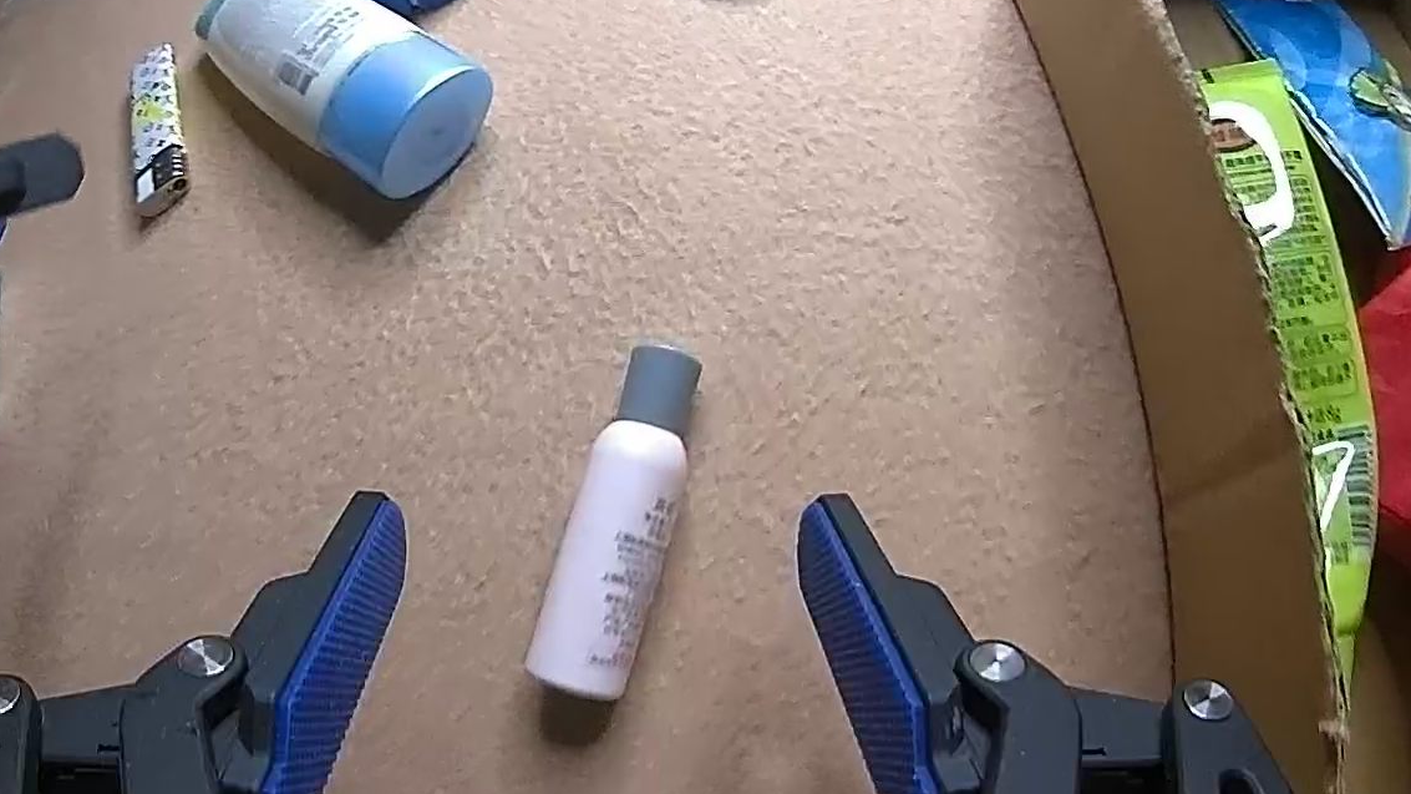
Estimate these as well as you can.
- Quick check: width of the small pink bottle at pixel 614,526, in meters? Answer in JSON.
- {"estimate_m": 0.020}
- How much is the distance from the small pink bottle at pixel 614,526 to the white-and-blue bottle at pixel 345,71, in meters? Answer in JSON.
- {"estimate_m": 0.138}
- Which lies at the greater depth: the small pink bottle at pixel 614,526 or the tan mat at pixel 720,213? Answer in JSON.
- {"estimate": "tan mat"}
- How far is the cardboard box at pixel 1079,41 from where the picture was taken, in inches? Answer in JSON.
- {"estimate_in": 5.6}
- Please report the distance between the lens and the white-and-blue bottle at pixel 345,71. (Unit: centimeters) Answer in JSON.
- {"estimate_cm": 19.5}
